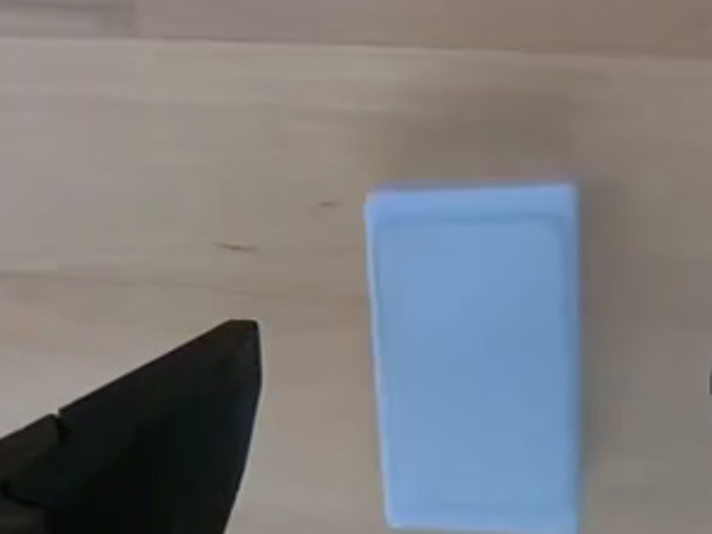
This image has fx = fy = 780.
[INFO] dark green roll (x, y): not in view
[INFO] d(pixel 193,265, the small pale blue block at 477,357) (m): 0.06
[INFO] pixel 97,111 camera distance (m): 0.15
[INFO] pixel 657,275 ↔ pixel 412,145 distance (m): 0.05
